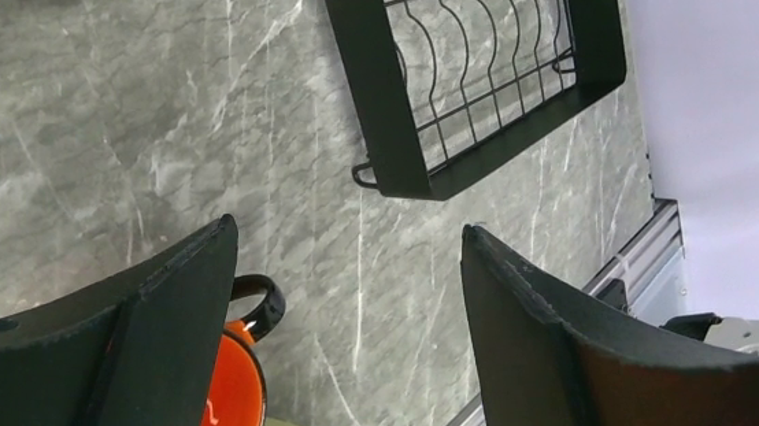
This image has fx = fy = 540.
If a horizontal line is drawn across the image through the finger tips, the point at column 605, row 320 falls below it.
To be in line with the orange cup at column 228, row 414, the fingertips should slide 5.9 centimeters left.
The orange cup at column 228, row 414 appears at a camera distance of 24.7 centimeters.
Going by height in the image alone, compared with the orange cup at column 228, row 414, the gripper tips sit higher.
